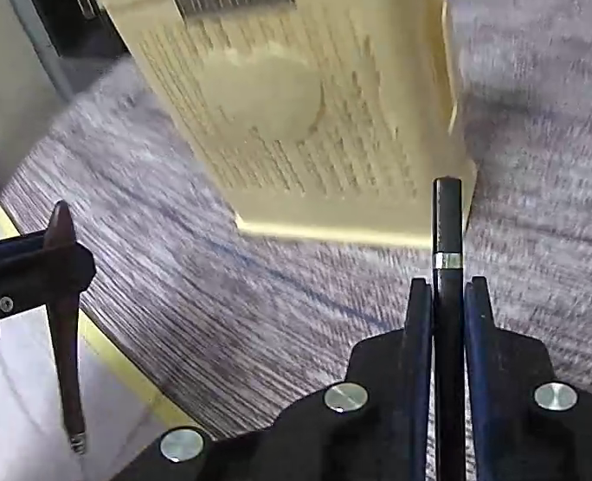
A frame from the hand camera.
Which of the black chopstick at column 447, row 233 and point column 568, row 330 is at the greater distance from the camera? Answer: point column 568, row 330
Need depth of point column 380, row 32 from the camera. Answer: about 16.4 centimetres
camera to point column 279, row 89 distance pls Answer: about 20.4 centimetres
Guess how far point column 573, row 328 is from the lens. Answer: about 19.8 centimetres
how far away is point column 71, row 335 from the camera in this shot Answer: about 17.5 centimetres
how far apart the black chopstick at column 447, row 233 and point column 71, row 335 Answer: about 13.3 centimetres
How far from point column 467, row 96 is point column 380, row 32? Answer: about 17.2 centimetres
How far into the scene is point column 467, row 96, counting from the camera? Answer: about 31.4 centimetres
